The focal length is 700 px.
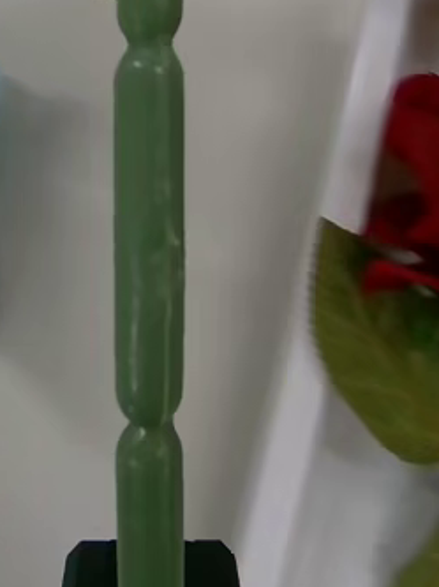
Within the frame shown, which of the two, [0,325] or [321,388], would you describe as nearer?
[321,388]

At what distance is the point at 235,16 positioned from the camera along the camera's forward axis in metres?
0.259

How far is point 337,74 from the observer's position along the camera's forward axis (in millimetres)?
249

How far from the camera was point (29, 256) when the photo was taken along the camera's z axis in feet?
0.897

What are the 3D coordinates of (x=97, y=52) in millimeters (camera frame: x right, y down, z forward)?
(-49, -99, 271)

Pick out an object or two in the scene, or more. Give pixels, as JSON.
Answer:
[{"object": "red flower stem", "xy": [148, 231]}]

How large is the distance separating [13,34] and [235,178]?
11.9cm

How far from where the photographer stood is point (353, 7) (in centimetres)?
24.9

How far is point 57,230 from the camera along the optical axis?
27.1cm

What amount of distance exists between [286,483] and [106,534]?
0.088 m

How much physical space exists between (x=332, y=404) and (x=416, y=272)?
0.064 metres

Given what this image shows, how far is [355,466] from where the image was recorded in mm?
240

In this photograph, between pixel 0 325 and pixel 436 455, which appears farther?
pixel 0 325

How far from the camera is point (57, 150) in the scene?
0.896 ft

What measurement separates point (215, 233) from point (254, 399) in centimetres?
6.1

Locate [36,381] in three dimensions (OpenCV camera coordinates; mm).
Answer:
(-72, 34, 270)

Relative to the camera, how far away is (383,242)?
205 millimetres
